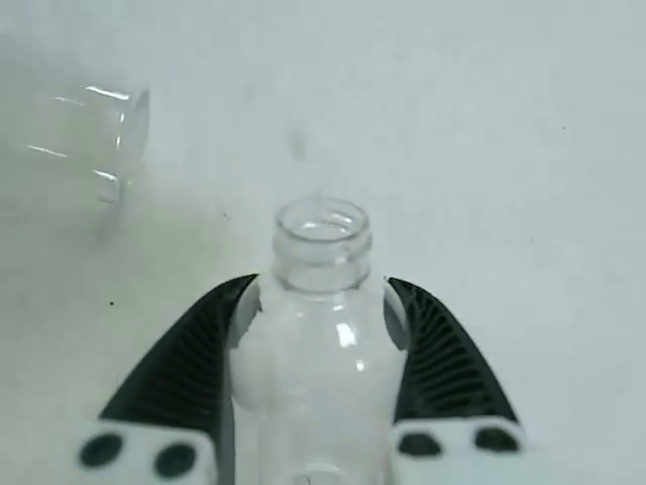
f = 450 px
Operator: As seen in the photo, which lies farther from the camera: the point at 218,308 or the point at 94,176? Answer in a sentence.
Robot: My answer is the point at 94,176.
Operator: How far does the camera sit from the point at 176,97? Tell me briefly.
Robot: Estimated at 7.0 in.
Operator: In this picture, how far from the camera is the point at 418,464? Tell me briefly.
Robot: About 2.8 in from the camera.
